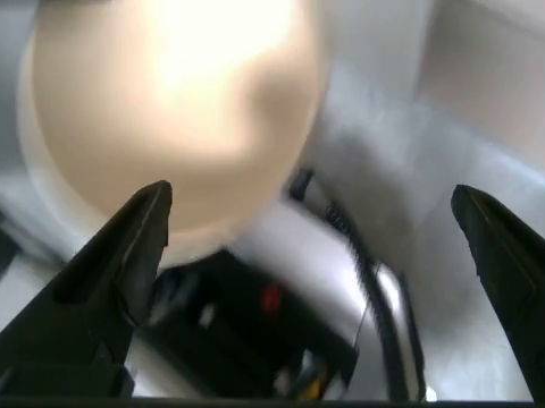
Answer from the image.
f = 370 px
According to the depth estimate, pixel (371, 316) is 429 mm from the camera.
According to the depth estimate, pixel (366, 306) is 435 mm from the camera.
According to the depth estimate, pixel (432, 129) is 633 mm from the camera.
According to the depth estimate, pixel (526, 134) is 451 mm from the camera.
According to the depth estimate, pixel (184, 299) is 556 mm from the camera.
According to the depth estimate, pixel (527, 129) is 450 mm from the camera.
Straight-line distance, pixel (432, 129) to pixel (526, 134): 191 mm.
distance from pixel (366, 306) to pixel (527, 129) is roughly 302 mm
